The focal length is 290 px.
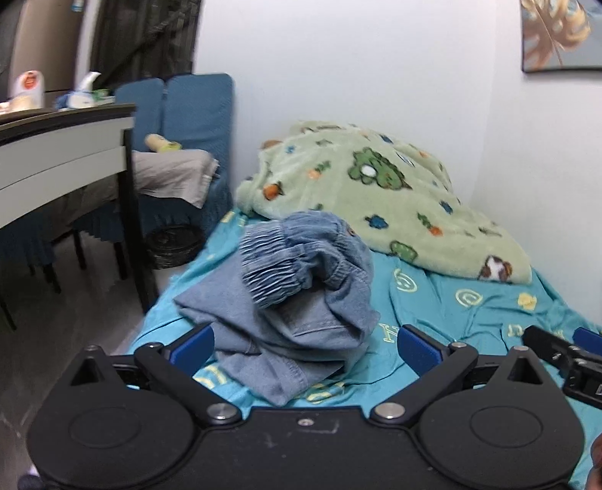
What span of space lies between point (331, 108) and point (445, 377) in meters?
1.32

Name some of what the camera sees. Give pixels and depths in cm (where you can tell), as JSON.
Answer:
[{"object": "desk", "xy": [62, 151]}, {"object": "jeans", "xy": [296, 304], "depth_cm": 29.9}, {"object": "bed", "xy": [471, 315], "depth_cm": 51.2}, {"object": "green cartoon blanket", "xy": [376, 196], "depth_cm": 76.2}]

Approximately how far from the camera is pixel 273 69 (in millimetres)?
1147

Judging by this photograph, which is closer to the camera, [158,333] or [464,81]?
[158,333]

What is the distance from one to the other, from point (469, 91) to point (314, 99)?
0.78 metres

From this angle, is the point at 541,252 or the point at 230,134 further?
the point at 230,134

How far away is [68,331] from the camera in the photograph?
778mm

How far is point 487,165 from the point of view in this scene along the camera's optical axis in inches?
45.45

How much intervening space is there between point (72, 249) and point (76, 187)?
1140 millimetres

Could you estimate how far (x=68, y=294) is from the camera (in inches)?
37.77

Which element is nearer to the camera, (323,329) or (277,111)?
(323,329)

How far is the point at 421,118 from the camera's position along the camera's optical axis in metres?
1.18

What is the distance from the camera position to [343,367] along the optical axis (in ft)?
1.09

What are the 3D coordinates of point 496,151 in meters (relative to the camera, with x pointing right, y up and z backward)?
(0.925, 0.462, -1.070)

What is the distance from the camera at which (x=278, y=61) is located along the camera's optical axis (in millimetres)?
1128

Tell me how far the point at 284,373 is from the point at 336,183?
588mm

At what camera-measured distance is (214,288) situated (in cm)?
38.8

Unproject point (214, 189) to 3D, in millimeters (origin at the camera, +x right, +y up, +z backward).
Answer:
(-344, 222, -1086)
